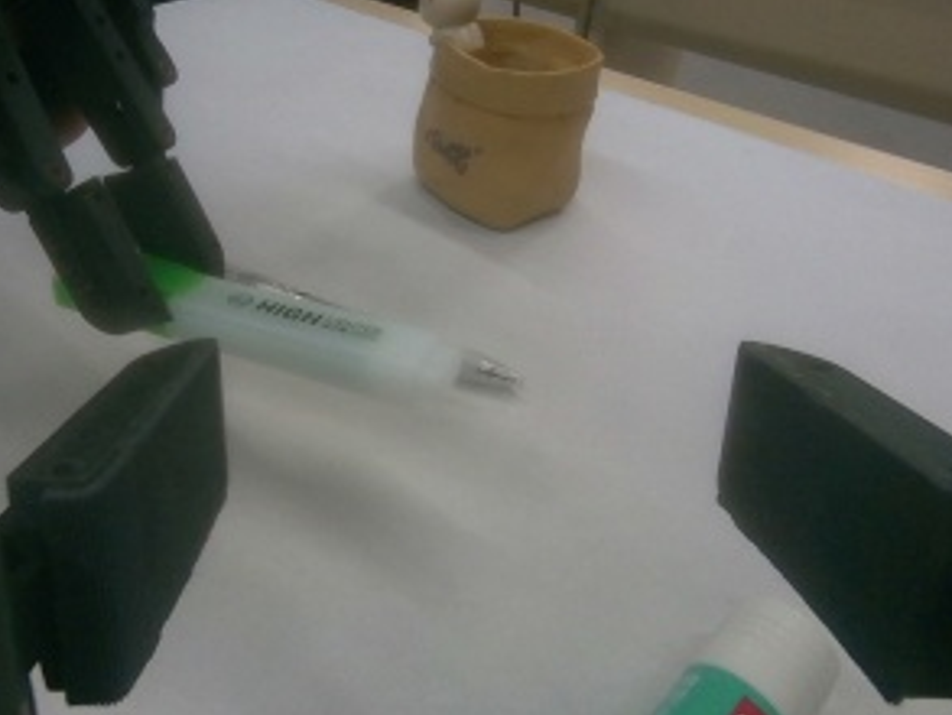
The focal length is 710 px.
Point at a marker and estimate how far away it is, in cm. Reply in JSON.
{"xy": [300, 336], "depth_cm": 19.0}
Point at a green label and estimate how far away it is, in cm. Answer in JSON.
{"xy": [703, 687], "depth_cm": 15.2}
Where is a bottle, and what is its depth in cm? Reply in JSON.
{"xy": [761, 677], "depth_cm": 15.2}
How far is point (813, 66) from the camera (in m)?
1.487
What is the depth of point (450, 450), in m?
0.233
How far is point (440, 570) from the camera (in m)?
0.199
